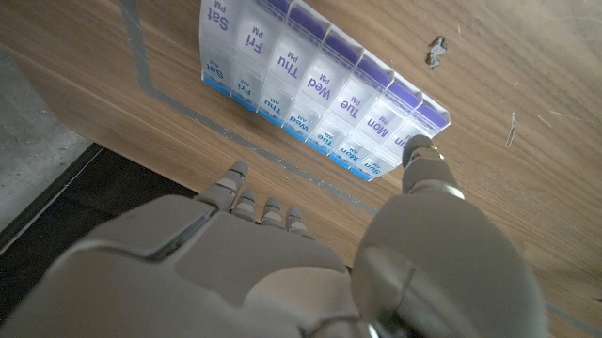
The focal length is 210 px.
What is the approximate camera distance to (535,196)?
0.232 meters

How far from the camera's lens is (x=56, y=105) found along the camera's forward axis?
0.376m

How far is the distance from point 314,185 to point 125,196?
0.421m

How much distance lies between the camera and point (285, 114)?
0.215 m

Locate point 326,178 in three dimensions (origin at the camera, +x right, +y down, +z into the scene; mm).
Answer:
(33, 3, 313)

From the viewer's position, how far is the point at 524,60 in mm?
148

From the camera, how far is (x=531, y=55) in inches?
5.72

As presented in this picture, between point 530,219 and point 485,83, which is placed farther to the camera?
point 530,219

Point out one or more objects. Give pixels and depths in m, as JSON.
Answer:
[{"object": "container", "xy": [315, 89], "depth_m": 0.185}]

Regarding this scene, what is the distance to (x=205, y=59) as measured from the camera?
0.193m

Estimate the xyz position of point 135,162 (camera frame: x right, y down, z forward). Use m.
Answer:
(-0.373, -0.028, 0.462)

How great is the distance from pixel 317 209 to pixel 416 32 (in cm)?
28.8

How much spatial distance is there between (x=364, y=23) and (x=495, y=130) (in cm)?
14.9

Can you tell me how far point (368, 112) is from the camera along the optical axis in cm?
18.7

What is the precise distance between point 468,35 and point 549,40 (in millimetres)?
48

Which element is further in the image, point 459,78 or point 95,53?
point 95,53

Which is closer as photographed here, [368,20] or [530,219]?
[368,20]

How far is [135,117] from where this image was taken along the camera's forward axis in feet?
1.101
